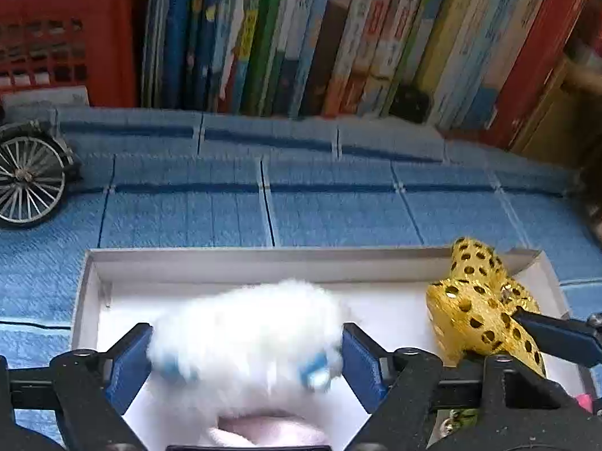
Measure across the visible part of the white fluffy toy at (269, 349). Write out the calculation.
Physical span ≈ 6.4 cm
Endpoints: (154, 371), (341, 336)
Span in pixels = √((341 − 154)² + (371 − 336)²) = 190 px
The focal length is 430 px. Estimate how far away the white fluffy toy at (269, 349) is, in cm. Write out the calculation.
Depth = focal length × physical span ÷ span in pixels = 430 × 6.4 ÷ 190 = 14.5 cm
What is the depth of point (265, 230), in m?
0.282
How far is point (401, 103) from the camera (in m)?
0.387
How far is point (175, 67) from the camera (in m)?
0.293
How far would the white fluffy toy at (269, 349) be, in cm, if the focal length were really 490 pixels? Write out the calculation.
Depth = focal length × physical span ÷ span in pixels = 490 × 6.4 ÷ 190 = 16.5 cm
